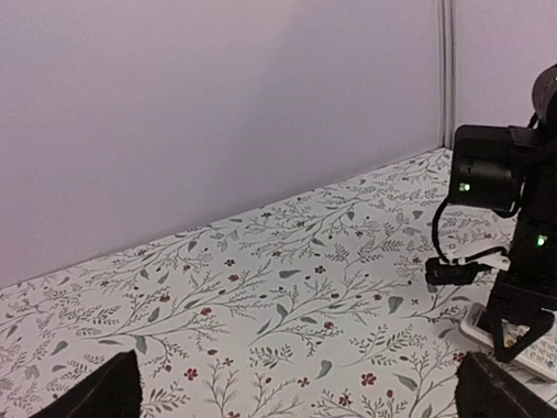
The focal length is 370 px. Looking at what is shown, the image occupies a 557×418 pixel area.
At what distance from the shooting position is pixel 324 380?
14.62 inches

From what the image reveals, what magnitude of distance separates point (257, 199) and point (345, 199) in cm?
17.1

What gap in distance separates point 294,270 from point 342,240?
10.0 cm

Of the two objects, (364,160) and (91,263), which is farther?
(364,160)

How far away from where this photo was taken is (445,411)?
0.307 m

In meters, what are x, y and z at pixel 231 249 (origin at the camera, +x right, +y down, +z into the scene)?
(-0.078, 0.066, 0.613)

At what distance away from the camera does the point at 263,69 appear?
0.638 meters

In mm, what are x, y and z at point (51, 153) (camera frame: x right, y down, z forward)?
(-375, -86, 536)

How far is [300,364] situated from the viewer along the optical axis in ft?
1.297

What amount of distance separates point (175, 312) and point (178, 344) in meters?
0.062

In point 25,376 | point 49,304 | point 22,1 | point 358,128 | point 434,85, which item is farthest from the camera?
point 434,85

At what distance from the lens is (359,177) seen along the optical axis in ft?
2.553

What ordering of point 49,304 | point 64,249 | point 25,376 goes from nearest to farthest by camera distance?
1. point 25,376
2. point 49,304
3. point 64,249

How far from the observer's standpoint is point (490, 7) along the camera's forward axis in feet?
2.129

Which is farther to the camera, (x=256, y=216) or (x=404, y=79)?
(x=404, y=79)

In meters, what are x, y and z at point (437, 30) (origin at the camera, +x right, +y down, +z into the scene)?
(0.381, -0.427, 0.774)

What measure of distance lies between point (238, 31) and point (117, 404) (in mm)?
620

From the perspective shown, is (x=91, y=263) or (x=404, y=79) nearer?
(x=91, y=263)

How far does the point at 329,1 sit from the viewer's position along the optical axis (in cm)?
63.5

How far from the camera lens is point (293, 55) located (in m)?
0.652

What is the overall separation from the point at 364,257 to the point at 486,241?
0.651 ft

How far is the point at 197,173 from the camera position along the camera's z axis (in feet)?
2.176

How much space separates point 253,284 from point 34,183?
401 mm
